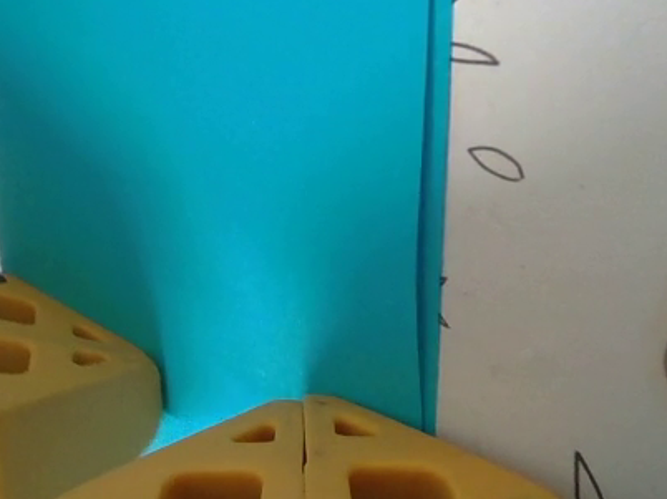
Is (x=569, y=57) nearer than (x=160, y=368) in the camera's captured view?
Yes

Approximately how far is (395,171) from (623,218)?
0.02 m

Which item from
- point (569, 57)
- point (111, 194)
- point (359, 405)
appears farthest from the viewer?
point (111, 194)

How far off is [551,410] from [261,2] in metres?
0.06

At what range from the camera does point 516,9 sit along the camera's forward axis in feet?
0.20

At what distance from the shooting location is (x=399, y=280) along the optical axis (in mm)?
77

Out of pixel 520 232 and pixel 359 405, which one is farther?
pixel 359 405

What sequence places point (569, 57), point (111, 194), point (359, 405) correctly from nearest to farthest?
point (569, 57) < point (359, 405) < point (111, 194)

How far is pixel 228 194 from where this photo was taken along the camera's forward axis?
3.59 inches

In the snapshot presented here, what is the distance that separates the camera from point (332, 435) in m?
0.08

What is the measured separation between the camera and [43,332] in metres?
0.11

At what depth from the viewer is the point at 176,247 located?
4.01 inches

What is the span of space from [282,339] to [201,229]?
20mm

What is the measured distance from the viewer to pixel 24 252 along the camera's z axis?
0.447 feet

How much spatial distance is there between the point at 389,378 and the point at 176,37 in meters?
0.05

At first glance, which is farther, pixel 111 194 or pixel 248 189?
pixel 111 194

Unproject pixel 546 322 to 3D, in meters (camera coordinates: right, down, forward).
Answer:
(0.022, 0.007, 0.068)

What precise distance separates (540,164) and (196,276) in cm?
5.7

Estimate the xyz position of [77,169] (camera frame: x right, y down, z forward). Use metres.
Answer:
(-0.046, -0.014, 0.114)

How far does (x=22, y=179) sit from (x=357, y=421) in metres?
0.09

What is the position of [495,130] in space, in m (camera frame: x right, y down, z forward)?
(0.016, -0.012, 0.065)

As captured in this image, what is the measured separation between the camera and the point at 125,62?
9.6 centimetres

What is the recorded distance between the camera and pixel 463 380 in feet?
0.25
